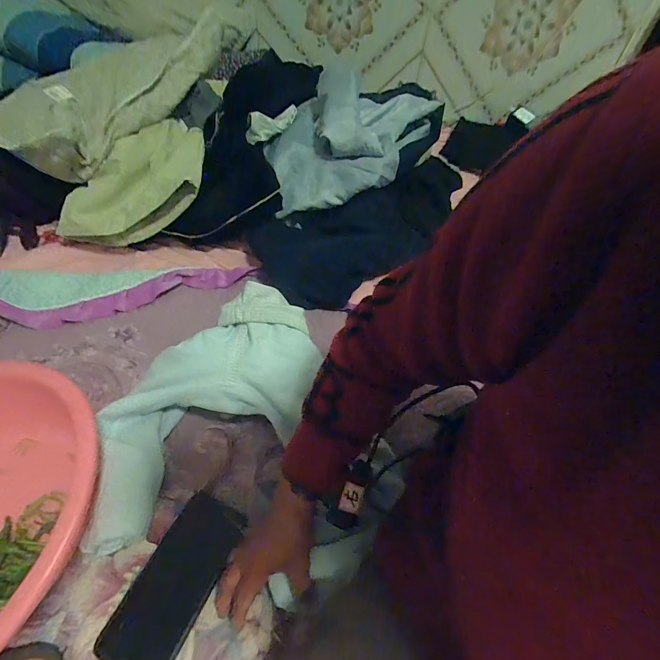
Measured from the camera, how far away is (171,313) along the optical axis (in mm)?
653

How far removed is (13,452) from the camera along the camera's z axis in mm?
471

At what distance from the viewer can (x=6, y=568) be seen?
385 millimetres

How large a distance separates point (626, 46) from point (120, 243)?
147.2 centimetres

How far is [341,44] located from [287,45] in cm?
20.5

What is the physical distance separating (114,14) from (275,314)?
1.162 meters

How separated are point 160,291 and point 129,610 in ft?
1.562

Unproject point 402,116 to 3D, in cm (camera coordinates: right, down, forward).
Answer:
(15.5, -45.8, 76.9)

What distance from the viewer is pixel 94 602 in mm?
387

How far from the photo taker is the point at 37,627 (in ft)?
1.207

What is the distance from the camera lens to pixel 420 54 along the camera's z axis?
1.133m

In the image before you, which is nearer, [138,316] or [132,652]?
[132,652]

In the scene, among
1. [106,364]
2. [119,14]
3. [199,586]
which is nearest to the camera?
[199,586]

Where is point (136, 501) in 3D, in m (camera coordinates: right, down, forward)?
(-0.219, 0.194, 0.405)

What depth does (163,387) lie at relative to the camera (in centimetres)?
47.8

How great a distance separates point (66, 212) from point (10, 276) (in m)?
0.153

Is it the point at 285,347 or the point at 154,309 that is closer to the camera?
the point at 285,347

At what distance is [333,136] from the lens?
73.1cm

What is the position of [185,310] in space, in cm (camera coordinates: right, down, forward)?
(-26.7, -3.6, 66.2)

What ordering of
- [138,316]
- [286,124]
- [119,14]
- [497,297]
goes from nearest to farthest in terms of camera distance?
[497,297] → [138,316] → [286,124] → [119,14]

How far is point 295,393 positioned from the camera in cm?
47.4

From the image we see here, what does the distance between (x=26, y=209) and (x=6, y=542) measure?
67.8 cm
